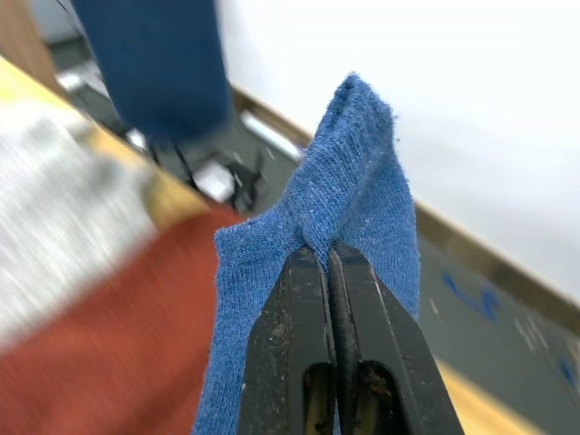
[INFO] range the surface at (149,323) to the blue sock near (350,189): 13.8cm
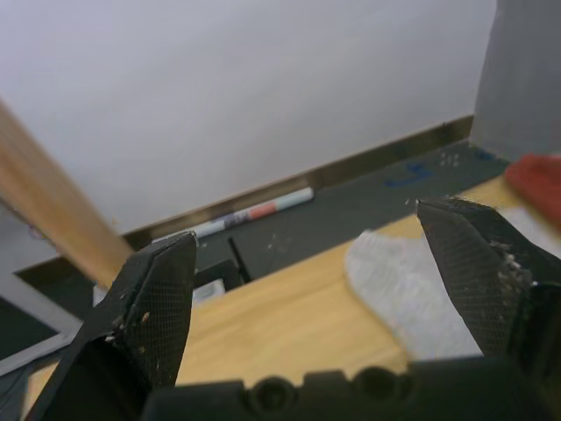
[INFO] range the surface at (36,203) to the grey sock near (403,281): 26.0cm
